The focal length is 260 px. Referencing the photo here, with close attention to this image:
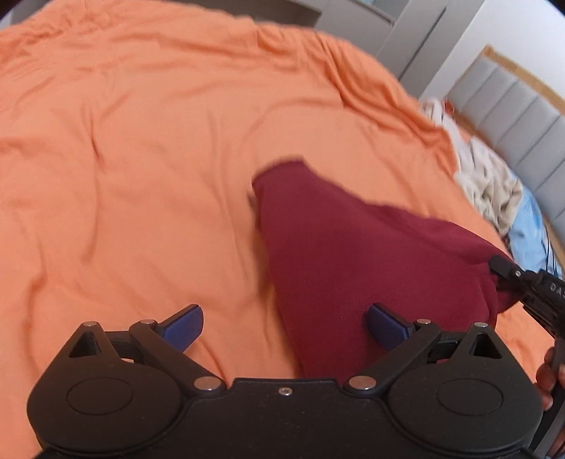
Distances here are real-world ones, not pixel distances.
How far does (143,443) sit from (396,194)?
48.0cm

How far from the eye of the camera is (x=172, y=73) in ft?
1.336

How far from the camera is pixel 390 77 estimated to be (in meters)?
0.685

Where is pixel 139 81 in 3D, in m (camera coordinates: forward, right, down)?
(0.356, -0.269, -0.297)

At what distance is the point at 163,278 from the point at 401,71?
6.778 feet

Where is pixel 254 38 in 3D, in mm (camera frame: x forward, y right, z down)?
(570, -91, -578)

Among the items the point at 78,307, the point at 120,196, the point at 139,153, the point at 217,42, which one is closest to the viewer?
the point at 78,307

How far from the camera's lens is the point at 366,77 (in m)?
0.654

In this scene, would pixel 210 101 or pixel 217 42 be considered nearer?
pixel 210 101

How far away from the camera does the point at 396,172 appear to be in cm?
48.4

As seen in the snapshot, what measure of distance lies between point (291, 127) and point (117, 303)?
1.278 ft

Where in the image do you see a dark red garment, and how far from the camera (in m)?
[357,268], 0.172 m

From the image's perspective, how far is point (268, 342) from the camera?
19.8 centimetres

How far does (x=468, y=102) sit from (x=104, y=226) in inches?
65.11

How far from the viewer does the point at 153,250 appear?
21.1 cm

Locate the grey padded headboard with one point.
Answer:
[523, 117]

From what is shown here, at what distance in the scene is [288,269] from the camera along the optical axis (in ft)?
0.633

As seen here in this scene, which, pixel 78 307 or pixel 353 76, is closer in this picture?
pixel 78 307

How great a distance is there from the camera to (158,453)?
35 millimetres

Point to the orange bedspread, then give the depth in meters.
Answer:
(141, 159), 0.266 meters
